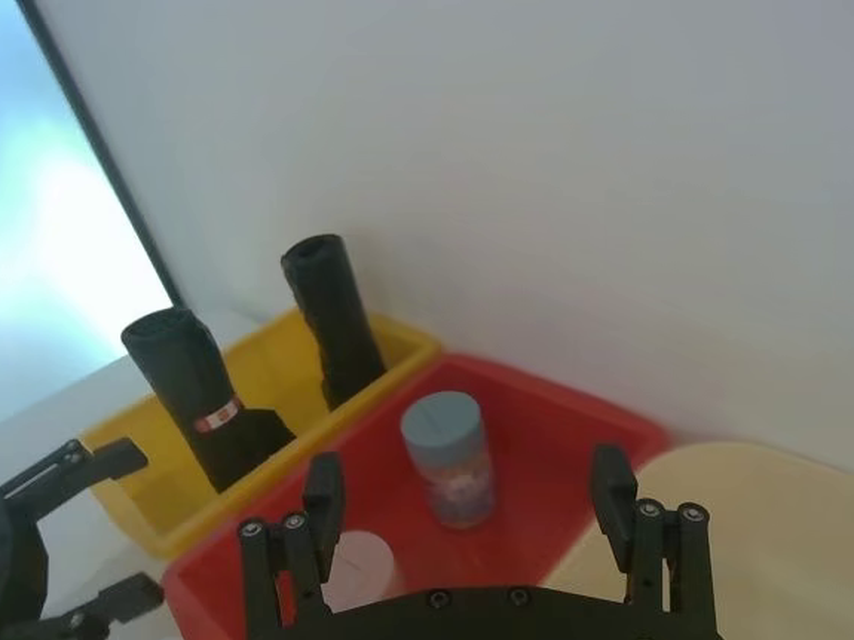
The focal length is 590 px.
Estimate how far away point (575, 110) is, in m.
0.269
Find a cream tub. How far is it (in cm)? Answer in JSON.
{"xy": [467, 477], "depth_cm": 35.5}
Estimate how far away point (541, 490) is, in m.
0.389
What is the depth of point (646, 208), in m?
0.267
